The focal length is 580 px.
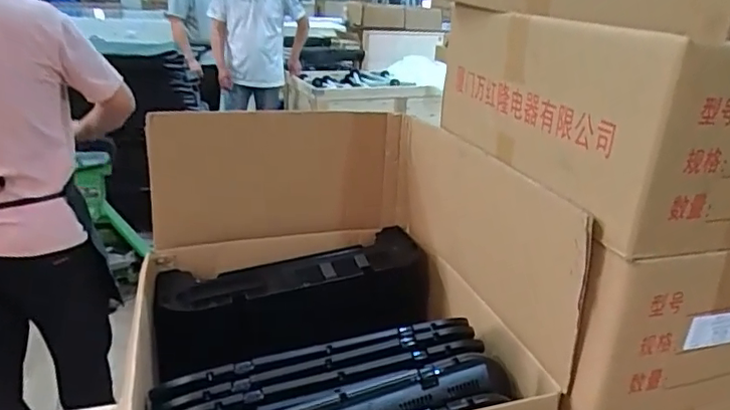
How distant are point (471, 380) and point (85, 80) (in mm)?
1232

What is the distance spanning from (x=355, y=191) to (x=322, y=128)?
0.161m

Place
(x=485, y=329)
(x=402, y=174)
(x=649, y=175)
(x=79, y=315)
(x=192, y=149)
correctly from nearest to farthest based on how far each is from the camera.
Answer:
(x=649, y=175), (x=485, y=329), (x=192, y=149), (x=402, y=174), (x=79, y=315)

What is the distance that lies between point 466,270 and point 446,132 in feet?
1.153

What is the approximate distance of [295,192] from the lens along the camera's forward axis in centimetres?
118.4

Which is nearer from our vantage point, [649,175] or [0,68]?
[649,175]

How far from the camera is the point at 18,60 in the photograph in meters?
1.341

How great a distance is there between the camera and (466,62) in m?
0.966

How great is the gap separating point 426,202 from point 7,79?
96.5 cm

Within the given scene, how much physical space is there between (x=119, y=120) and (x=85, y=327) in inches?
23.31

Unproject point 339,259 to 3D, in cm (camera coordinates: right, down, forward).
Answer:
(-4.8, 10.7, 114.4)

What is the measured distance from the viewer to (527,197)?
3.537 ft

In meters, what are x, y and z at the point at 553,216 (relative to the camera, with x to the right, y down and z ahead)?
(0.363, 0.022, 1.084)

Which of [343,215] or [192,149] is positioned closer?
[192,149]

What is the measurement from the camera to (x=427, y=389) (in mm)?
785

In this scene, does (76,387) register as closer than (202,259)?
No

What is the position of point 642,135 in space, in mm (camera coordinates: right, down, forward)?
(307, -77, 614)

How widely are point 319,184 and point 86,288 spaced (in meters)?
0.752

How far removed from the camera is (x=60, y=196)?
58.93 inches

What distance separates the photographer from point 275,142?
111.1 cm

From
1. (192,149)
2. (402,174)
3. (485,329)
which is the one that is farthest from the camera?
(402,174)

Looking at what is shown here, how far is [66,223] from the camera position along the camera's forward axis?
5.002 feet

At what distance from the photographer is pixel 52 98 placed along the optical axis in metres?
1.442
